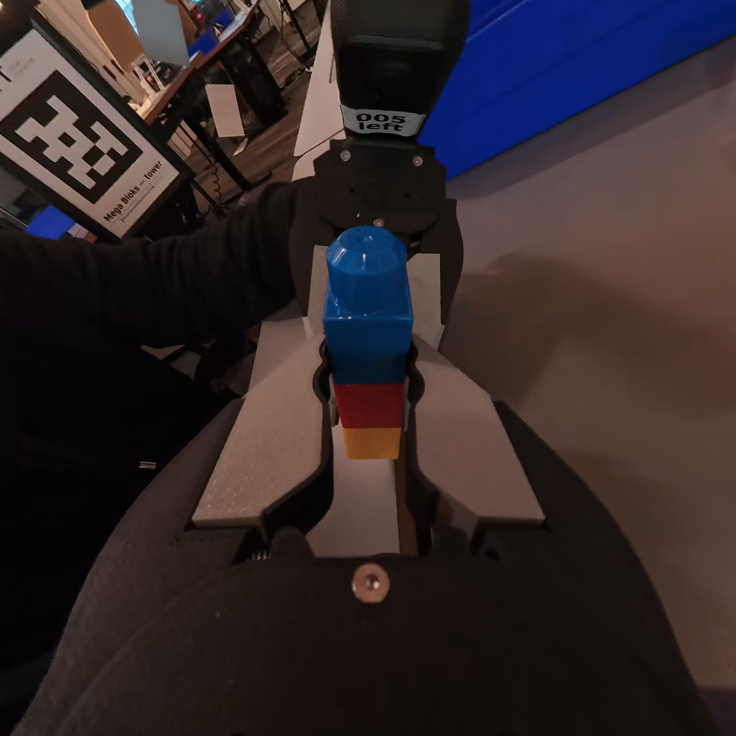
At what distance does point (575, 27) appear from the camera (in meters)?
0.23

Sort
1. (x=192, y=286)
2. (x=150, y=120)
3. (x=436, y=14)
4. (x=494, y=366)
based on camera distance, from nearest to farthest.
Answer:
(x=436, y=14) < (x=494, y=366) < (x=192, y=286) < (x=150, y=120)

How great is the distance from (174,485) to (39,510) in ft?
1.16

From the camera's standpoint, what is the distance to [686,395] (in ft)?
0.52

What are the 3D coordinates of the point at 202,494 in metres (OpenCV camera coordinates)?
(-0.035, 0.027, 0.067)

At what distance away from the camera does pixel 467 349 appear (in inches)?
9.06

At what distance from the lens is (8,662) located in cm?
27.2

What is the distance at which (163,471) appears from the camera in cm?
7.2

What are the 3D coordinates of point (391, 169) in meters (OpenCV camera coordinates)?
(0.013, -0.110, 0.174)

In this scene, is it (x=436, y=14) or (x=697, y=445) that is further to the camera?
(x=697, y=445)

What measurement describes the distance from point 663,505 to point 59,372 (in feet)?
1.63

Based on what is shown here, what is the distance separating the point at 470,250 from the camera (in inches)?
10.79

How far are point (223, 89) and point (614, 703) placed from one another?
173.82 inches

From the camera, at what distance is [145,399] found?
401mm

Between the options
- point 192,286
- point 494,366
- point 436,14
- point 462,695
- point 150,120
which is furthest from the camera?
point 150,120

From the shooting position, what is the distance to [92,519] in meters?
0.32

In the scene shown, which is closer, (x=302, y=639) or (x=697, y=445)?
(x=302, y=639)

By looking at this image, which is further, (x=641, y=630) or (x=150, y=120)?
(x=150, y=120)

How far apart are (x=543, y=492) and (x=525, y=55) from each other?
335 millimetres

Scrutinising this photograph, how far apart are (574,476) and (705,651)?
0.13m

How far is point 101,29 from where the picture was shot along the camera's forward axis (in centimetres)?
155.7

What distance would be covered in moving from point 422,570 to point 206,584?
3.4 centimetres

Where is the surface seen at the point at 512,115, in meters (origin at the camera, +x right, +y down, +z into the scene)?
(0.131, -0.228, 0.283)
